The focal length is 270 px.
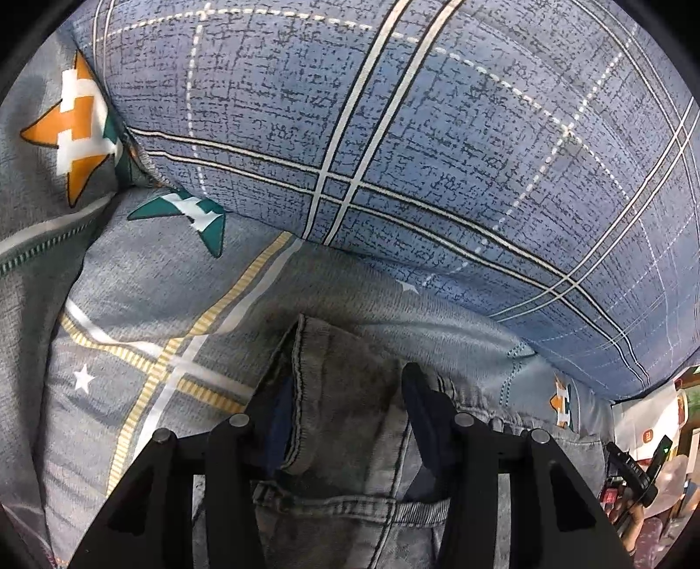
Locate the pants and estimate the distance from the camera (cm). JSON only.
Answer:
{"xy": [346, 420], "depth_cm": 14.2}

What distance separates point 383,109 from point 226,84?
7.7cm

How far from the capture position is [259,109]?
105 mm

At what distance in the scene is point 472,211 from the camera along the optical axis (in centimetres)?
14.0

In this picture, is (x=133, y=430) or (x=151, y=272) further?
(x=151, y=272)

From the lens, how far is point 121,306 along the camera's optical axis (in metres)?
0.126

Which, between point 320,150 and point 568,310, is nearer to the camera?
point 320,150

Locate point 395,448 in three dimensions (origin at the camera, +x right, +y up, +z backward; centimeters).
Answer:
(2.8, -8.6, -13.8)

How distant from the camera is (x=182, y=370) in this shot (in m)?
0.133

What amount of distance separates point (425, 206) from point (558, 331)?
0.689ft

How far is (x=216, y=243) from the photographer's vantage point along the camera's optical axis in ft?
0.574

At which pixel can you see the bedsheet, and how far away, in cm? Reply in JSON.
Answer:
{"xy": [166, 280], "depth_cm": 14.8}

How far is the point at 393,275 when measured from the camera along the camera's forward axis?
20.7 centimetres

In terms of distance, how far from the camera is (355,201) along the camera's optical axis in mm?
154

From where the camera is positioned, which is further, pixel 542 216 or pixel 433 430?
pixel 542 216

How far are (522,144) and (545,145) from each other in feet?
0.043

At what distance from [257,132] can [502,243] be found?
161 mm

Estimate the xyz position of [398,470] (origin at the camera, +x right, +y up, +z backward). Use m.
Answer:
(0.029, -0.099, -0.132)

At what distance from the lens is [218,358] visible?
14.4cm
